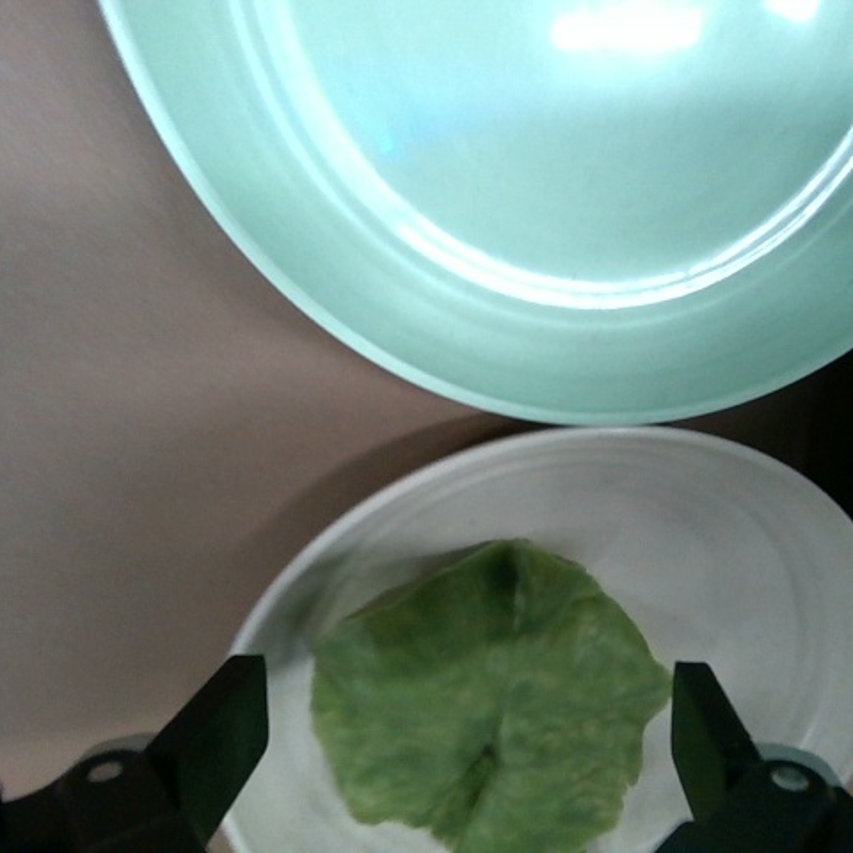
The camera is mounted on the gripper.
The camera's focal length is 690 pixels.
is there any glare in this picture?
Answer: yes, there are bright white reflections near the top and along a curved ridge.
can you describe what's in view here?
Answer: a shiny mint green plate sits at the top, next to a white dish holding a green leafy piece that looks like lettuce. both are on a plain brownish surface. two dark gripper fingers reach in from the bottom corners.
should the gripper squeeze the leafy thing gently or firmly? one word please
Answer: gently
How far is the lettuce @ (x=491, y=695) from where the fingertips are?
Answer: 38 millimeters.
